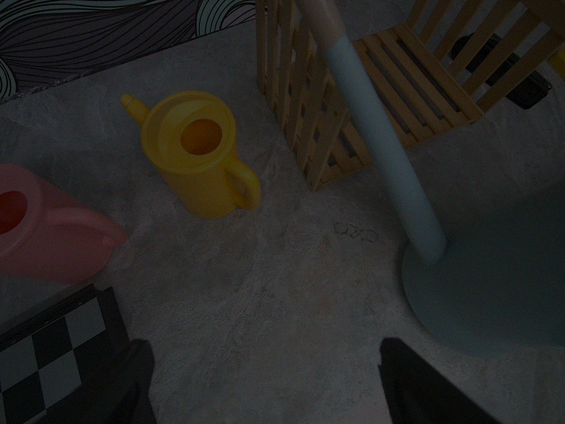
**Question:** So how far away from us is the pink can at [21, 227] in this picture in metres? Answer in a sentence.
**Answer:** The camera is separated from the pink can at [21, 227] by 0.205 meters.

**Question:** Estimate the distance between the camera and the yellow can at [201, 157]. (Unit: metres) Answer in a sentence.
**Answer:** The picture puts the yellow can at [201, 157] at a depth of 0.227 meters.

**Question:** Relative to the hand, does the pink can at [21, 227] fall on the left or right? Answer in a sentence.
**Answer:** To reach the pink can at [21, 227], the hand has to go left.

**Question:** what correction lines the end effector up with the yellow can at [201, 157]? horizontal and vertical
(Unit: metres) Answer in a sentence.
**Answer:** Along its own axes, the gripper should go toward the yellow can at [201, 157] by 0.061 meters to the left and 0.031 meters up.

